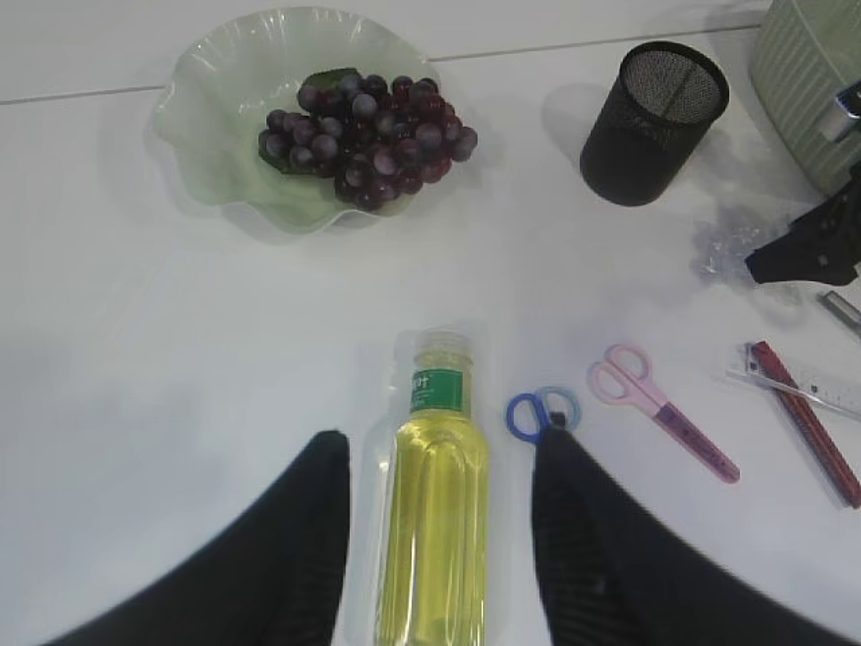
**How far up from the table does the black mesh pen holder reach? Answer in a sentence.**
Its top is 103 millimetres up.

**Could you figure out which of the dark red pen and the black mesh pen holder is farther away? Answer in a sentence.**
That's the black mesh pen holder.

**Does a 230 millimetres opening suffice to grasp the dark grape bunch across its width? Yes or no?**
Yes

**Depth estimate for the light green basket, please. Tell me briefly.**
Roughly 549 millimetres from the viewpoint.

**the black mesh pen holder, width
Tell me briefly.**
Looks like 76 millimetres.

